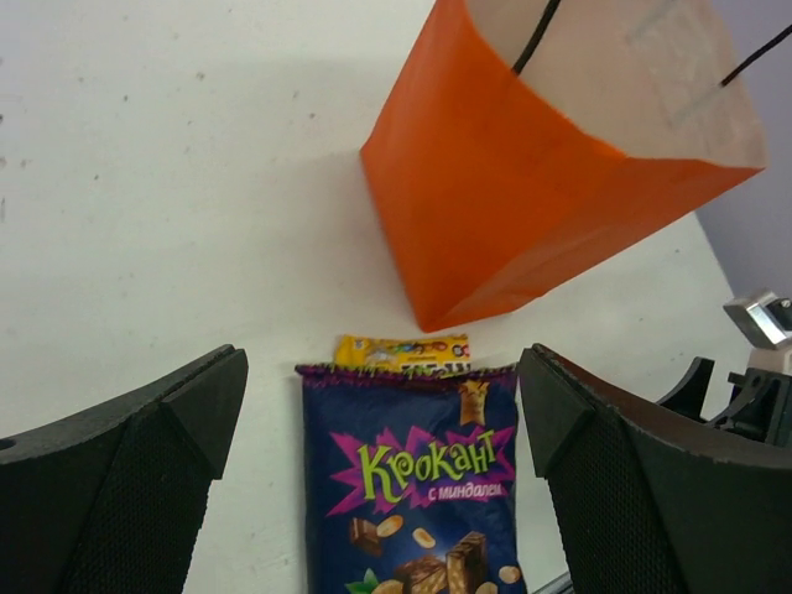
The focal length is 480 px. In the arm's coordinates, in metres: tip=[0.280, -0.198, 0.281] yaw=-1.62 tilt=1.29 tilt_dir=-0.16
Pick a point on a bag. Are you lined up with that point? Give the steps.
Bag: at (510, 182)
Spot straight below the gripper: (259, 463)
Error right in the picture ~ 0.096 m
Error up in the picture ~ 0.139 m
Picture right, in the arm's axes = (cos(yaw), sin(yaw)) = (cos(-1.62), sin(-1.62)) = (-0.049, -0.999)
Picture up, in the arm's axes = (-sin(yaw), cos(yaw)) = (0.999, -0.049)
Move = error right * picture right + error up * picture up = 0.096 * (-0.049, -0.999) + 0.139 * (0.999, -0.049) = (0.134, -0.103) m
New position = tip + move = (0.280, -0.198) + (0.134, -0.103) = (0.414, -0.301) m
Length of the move = sqrt(0.134**2 + (-0.103)**2) = 0.169 m
Lined up (within 0.02 m)? 0.169 >= 0.02, so no
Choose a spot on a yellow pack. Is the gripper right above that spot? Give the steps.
Yellow pack: at (443, 355)
Spot straight below the gripper: (259, 463)
Error right in the picture ~ 0.146 m
Error up in the picture ~ 0.096 m
Picture right, in the arm's axes = (cos(yaw), sin(yaw)) = (cos(-1.62), sin(-1.62)) = (-0.049, -0.999)
Picture up, in the arm's axes = (-sin(yaw), cos(yaw)) = (0.999, -0.049)
Move = error right * picture right + error up * picture up = 0.146 * (-0.049, -0.999) + 0.096 * (0.999, -0.049) = (0.089, -0.151) m
New position = tip + move = (0.280, -0.198) + (0.089, -0.151) = (0.369, -0.349) m
Length of the move = sqrt(0.089**2 + (-0.151)**2) = 0.175 m
Lined up (within 0.02 m)? 0.175 >= 0.02, so no
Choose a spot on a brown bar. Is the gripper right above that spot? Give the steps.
Brown bar: at (465, 559)
Spot straight below the gripper: (259, 463)
Error right in the picture ~ 0.148 m
Error up in the picture ~ -0.066 m
Picture right, in the arm's axes = (cos(yaw), sin(yaw)) = (cos(-1.62), sin(-1.62)) = (-0.049, -0.999)
Picture up, in the arm's axes = (-sin(yaw), cos(yaw)) = (0.999, -0.049)
Move = error right * picture right + error up * picture up = 0.148 * (-0.049, -0.999) + (-0.066) * (0.999, -0.049) = (-0.073, -0.145) m
New position = tip + move = (0.280, -0.198) + (-0.073, -0.145) = (0.207, -0.343) m
Length of the move = sqrt((-0.073)**2 + (-0.145)**2) = 0.162 m
Lined up (within 0.02 m)? 0.162 >= 0.02, so no
